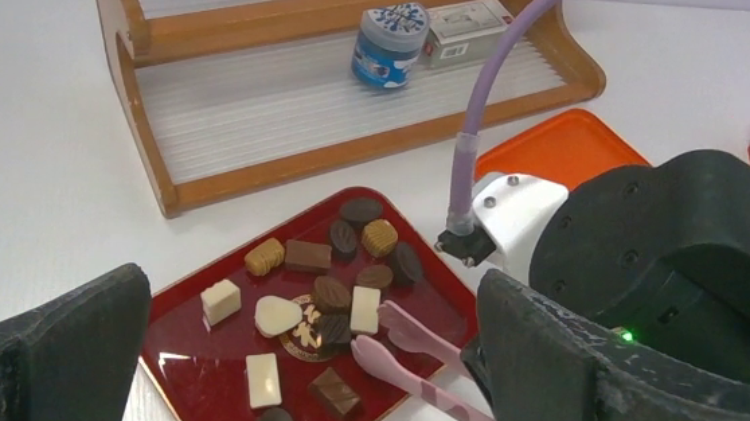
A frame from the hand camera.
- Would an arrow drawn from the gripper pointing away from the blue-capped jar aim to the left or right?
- left
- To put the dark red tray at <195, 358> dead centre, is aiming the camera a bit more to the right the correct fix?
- no
